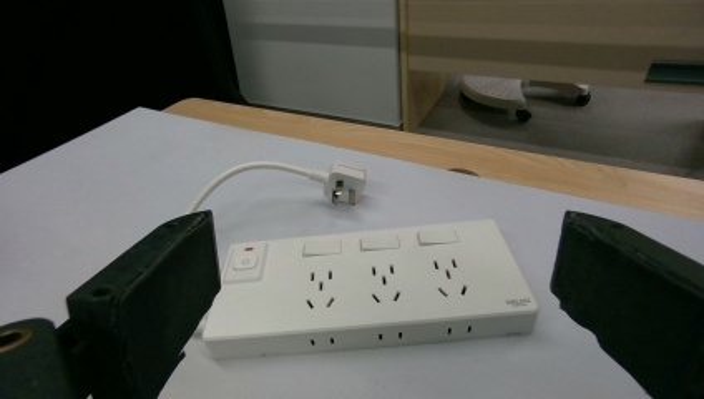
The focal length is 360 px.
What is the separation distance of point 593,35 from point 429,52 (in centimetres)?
55.6

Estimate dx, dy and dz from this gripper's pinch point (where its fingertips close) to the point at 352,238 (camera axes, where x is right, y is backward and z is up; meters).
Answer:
(-0.008, -0.171, -0.024)

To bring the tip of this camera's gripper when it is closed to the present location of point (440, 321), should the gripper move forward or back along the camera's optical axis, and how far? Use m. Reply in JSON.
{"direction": "forward", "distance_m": 0.110}

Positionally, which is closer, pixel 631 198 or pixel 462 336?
pixel 462 336

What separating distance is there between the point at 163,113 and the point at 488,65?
1.201 meters

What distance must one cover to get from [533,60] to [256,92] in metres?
1.314

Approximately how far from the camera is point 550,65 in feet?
4.169

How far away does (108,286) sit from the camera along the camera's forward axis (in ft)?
0.197

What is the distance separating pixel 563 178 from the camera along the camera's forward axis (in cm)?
38.9

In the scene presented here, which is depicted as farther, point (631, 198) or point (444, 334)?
point (631, 198)

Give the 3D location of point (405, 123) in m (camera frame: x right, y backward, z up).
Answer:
(0.246, -1.627, 0.339)

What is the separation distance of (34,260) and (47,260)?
0.047ft

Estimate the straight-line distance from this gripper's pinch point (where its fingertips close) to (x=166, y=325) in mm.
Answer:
64

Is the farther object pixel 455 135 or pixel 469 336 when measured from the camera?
pixel 455 135

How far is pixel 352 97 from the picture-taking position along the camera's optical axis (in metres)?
1.661

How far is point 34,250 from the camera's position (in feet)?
1.156

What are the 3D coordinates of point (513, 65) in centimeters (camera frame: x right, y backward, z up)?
(60.1, -132.9, 49.3)

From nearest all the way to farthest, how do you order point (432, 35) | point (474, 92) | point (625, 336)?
1. point (625, 336)
2. point (432, 35)
3. point (474, 92)

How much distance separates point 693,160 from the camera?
137.9 cm

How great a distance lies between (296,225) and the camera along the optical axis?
0.341 m

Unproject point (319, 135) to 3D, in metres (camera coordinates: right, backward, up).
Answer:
(-0.046, -0.522, 0.092)

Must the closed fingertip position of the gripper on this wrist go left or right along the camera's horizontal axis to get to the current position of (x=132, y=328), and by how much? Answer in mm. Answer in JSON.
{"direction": "left", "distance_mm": 46}

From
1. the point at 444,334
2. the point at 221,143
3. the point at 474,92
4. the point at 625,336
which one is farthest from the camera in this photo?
the point at 474,92

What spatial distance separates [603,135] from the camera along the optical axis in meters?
1.573

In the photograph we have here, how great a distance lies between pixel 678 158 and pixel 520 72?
724 millimetres

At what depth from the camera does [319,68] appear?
1653mm

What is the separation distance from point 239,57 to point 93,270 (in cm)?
172.1
